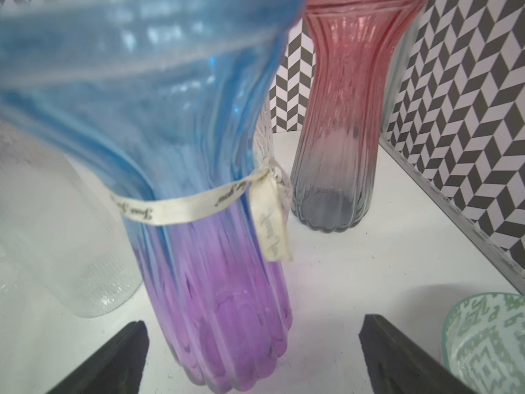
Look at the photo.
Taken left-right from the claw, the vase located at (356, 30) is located 8.5 cm right.
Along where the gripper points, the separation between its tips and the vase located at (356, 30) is 13.6 cm.
